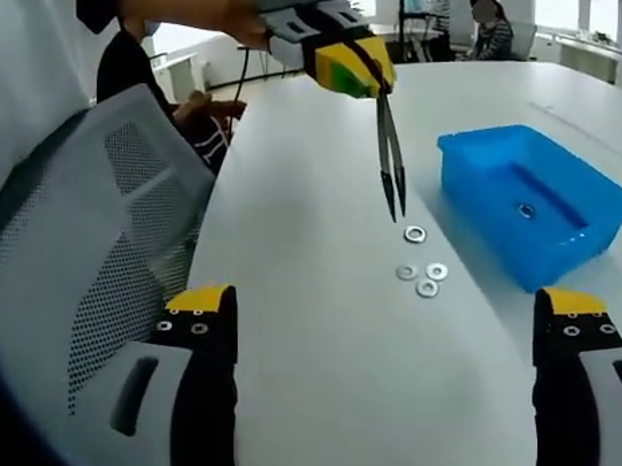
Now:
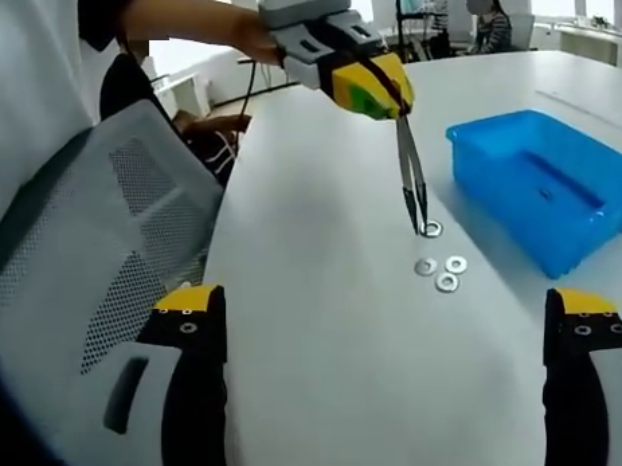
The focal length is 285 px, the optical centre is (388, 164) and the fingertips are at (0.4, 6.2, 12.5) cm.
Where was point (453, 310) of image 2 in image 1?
[432, 317]
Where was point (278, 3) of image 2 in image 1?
out of view
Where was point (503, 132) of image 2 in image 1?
[493, 145]
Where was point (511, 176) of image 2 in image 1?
[497, 189]
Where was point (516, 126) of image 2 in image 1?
[506, 140]
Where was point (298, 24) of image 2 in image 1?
[288, 8]
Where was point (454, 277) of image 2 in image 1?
[435, 283]
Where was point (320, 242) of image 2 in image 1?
[305, 238]
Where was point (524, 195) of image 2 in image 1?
[509, 210]
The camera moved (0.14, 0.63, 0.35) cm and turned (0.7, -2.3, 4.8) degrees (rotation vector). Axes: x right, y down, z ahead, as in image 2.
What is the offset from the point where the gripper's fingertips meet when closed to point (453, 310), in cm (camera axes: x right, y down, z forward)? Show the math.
Same point in image 1: (432, 317)
Lens distortion: too large to triangulate
Estimated depth ≈ 15.6 cm
Right of the camera ≈ 4.0 cm
Down from the camera ≈ 9.1 cm
From the fingertips = (right, down, depth) - fingertips = (4.0, 9.1, 15.6) - (0.4, 6.2, 12.5) = (3.6, 2.9, 3.1) cm
If I closed now, would that point be between the fingertips? no
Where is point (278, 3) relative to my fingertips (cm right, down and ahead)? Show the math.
Same point in image 1: out of view, so can't triangulate
Estimated depth ≈ 18.6 cm
Right of the camera ≈ -8.6 cm
Down from the camera ≈ -12.7 cm
From the fingertips = (right, down, depth) - fingertips = (-8.6, -12.7, 18.6) - (0.4, 6.2, 12.5) = (-9.0, -18.9, 6.1) cm
If I closed now, would that point be between the fingertips? no
